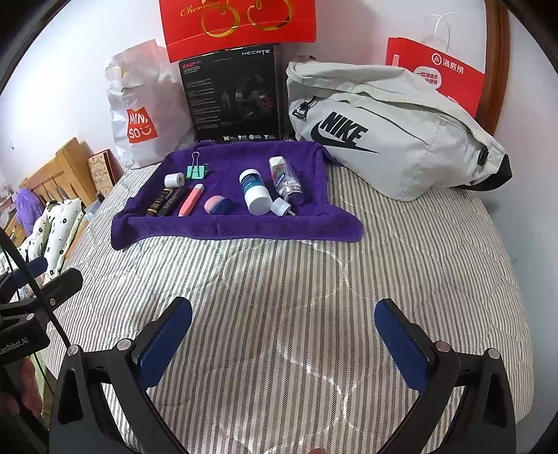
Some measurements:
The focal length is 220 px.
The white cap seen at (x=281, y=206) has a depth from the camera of 0.289 meters.
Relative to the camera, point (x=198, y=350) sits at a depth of 0.199 meters.
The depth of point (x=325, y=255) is 0.268 meters.
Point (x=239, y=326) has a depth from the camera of 0.216 meters.
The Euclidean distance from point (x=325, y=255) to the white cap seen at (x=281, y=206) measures 0.089 meters.
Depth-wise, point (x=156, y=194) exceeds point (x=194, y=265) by 0.085 meters.
